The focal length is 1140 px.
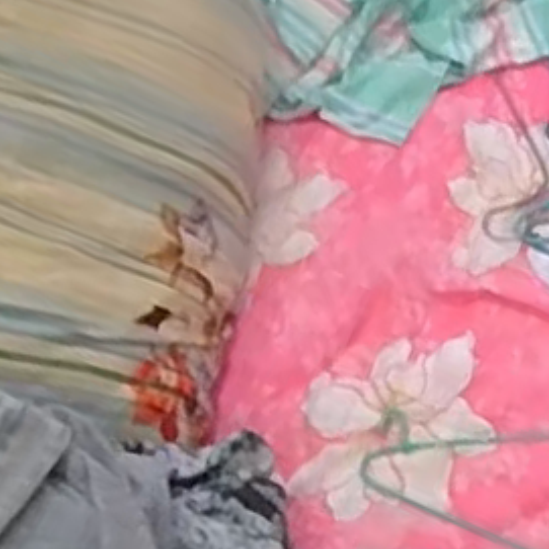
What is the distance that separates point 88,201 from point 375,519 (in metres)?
0.39

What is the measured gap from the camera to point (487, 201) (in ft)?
3.96

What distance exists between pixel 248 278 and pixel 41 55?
0.31m

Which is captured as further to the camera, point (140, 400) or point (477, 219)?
point (477, 219)

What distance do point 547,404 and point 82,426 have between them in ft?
1.36

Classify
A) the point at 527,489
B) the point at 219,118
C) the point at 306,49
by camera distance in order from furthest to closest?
1. the point at 306,49
2. the point at 219,118
3. the point at 527,489

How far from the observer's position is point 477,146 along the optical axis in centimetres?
124.9

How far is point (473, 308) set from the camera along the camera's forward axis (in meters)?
1.14

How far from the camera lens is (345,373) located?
1140 millimetres

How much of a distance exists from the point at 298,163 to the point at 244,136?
0.11 metres

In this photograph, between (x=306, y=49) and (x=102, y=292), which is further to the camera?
(x=306, y=49)

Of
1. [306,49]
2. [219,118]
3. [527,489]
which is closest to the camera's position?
[527,489]

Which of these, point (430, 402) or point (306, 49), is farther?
point (306, 49)

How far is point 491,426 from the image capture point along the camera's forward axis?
1.06 metres

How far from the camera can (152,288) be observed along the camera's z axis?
3.519 feet

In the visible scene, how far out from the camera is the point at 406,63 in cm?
132.7

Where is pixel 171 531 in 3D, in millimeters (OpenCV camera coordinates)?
(-81, 208, 976)

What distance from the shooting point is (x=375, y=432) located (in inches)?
43.08

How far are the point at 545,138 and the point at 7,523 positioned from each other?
703 millimetres

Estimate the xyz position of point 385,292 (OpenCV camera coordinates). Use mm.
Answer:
(115, 19, 1179)

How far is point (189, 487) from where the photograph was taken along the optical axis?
3.299 feet

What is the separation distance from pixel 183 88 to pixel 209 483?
15.28 inches

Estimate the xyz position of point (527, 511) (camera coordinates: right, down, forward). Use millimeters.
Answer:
(224, 210, 1016)
